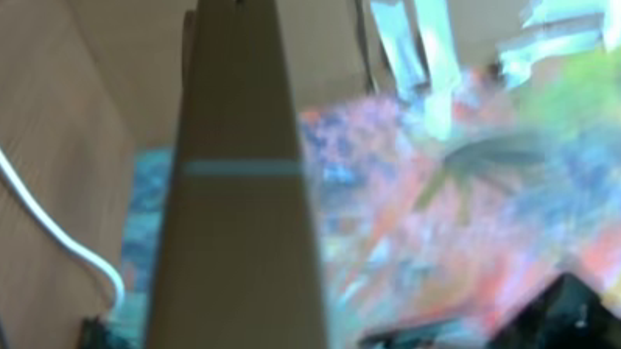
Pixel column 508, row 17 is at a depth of 35 inches.
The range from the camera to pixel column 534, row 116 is 42 inches.
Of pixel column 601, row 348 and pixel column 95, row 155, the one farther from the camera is pixel column 95, row 155.
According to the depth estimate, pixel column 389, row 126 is 40 inches from the camera.
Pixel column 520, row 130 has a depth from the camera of 43 inches.
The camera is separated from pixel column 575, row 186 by 48 inches.
